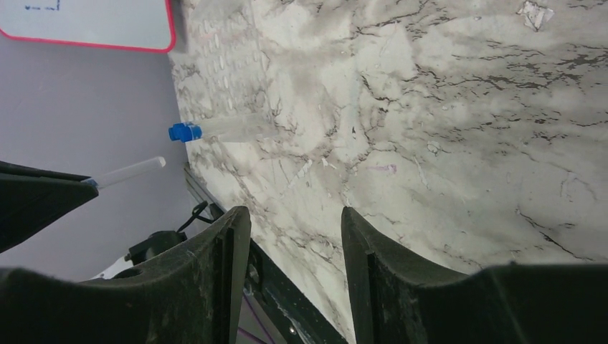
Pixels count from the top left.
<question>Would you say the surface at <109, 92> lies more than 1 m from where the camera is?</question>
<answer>nope</answer>
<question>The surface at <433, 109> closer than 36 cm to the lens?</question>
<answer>yep</answer>
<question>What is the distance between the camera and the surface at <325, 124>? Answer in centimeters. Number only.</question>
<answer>23.6</answer>
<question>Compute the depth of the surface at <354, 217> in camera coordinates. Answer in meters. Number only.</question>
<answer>0.123</answer>
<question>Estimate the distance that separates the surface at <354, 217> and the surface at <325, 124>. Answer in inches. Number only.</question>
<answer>5.0</answer>
